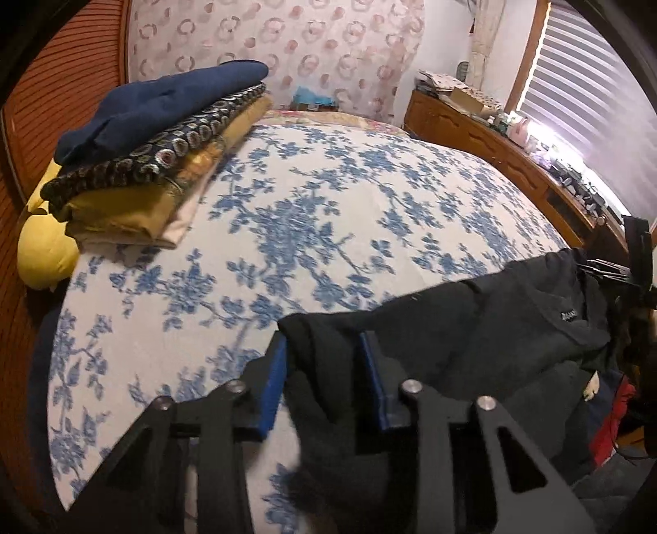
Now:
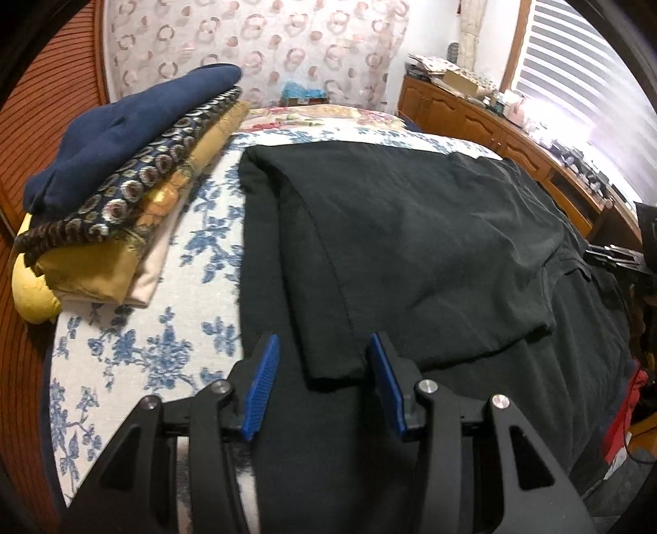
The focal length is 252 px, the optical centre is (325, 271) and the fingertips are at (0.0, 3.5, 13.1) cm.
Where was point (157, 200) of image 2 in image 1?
[195, 161]
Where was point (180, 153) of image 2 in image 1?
[217, 128]
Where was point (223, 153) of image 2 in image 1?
[245, 139]
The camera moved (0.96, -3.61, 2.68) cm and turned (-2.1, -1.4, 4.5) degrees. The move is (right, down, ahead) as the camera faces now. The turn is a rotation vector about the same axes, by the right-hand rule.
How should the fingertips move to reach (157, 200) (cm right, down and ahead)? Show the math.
In image 1: (195, 161)
Lens distortion: too large to triangulate
Estimated depth ≈ 13.9 cm
Right of the camera ≈ -11.5 cm
Down from the camera ≈ -4.8 cm
Offset = (right, down, depth) - fingertips = (-11.5, -4.8, 13.9) - (0.0, 3.5, 13.1) = (-11.5, -8.3, 0.8) cm
If I closed now, would that point be between the fingertips? no
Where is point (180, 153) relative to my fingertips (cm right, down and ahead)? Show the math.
In image 1: (217, 128)
Lens distortion: too large to triangulate
Estimated depth ≈ 15.6 cm
Right of the camera ≈ -11.2 cm
Down from the camera ≈ -9.1 cm
Offset = (right, down, depth) - fingertips = (-11.2, -9.1, 15.6) - (0.0, 3.5, 13.1) = (-11.2, -12.6, 2.5) cm
If I closed now, would that point be between the fingertips? no
